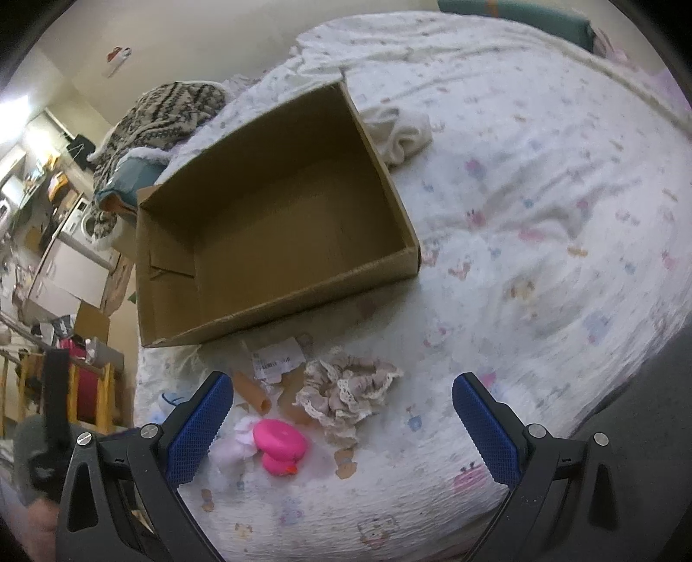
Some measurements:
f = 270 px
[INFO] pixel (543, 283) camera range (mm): 174
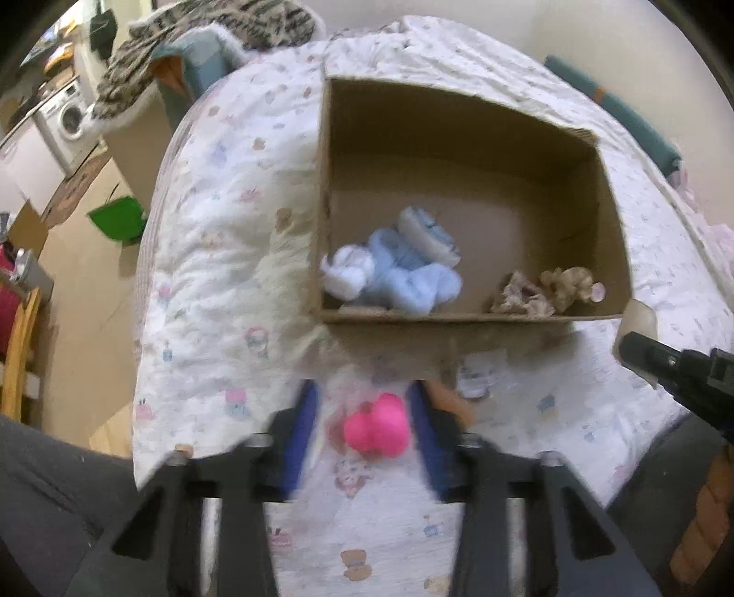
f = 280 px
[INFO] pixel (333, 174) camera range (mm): 256
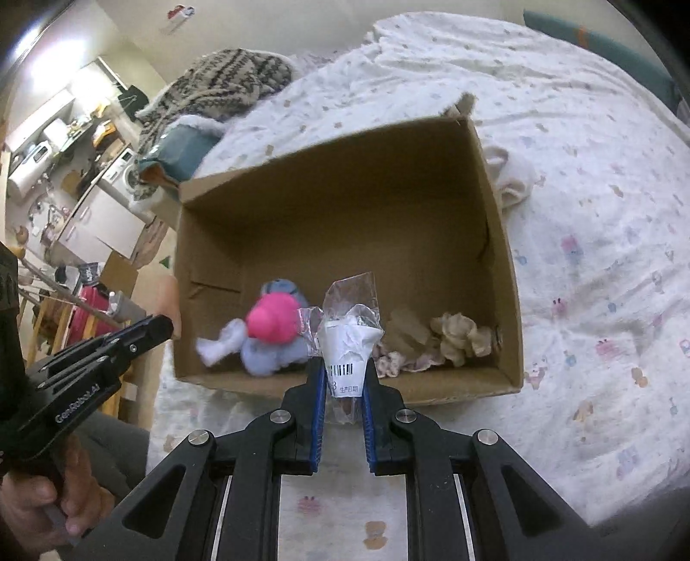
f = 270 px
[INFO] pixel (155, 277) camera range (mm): 1550
